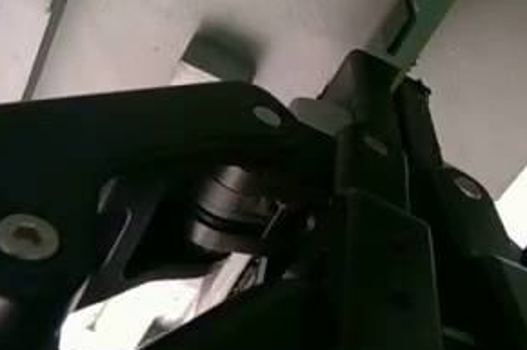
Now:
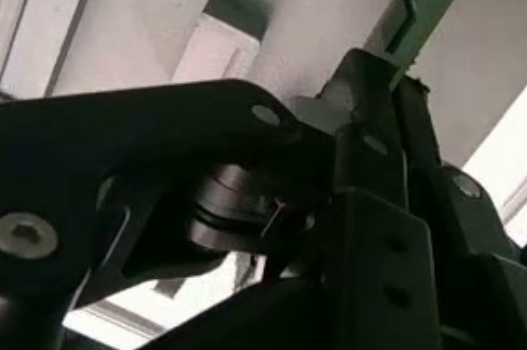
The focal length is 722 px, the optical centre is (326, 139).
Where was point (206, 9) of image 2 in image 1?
[185, 56]
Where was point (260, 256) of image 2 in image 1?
on the gripper
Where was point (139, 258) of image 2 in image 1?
on the gripper
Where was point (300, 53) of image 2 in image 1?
hidden
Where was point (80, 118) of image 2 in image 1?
on the gripper
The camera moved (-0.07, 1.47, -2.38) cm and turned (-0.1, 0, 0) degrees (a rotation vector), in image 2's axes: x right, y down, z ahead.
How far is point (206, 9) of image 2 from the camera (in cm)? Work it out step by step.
Same point in image 1: (185, 56)
Lens distortion: small
Corrected for the turn = (185, 56) rotated by (0.1, 0, 0) degrees = (185, 55)
Parallax in y = 55 − 9 = 46 px
Pixels from centre = 55 − 139 = -84 px
Depth = (focal length × move down − pixels from centre × move ahead) / parallax = (722 × 1.47 − (-84) × (-2.38)) / 46 = (1061.34 − 199.92) / 46 = 861.42 / 46 = 18.7 cm
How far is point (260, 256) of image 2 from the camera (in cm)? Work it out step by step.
Same point in image 1: it moves with the camera, so can't triangulate
Estimated depth ≈ 11.2 cm
